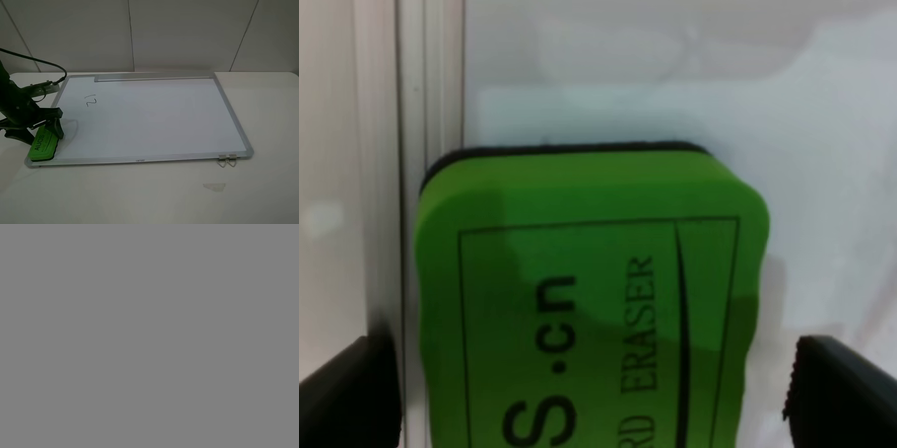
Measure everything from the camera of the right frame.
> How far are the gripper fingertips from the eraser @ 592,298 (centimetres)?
3.3
